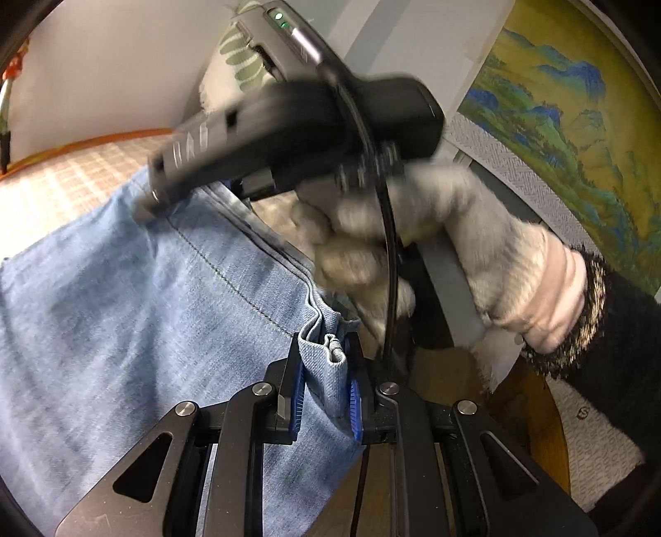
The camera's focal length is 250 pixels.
- Tell me how far it is between the surface at [260, 401] and the surface at [366, 417].
- about 3.3 centimeters
- i need the depth for the surface at [260, 401]
- about 7.1 centimeters
- Pick the nearer of the surface at [443, 410] and the surface at [291, 364].
- the surface at [443, 410]
- Estimate how far from the lens the surface at [142, 381] is.
- about 11.2 centimeters
- How far is the surface at [418, 438] from me, looking through this camera?
- about 5.3 centimeters
- Give me the depth of the surface at [366, 417].
- about 6.9 centimeters
- Find the depth of the surface at [273, 436].
- about 6.5 centimeters
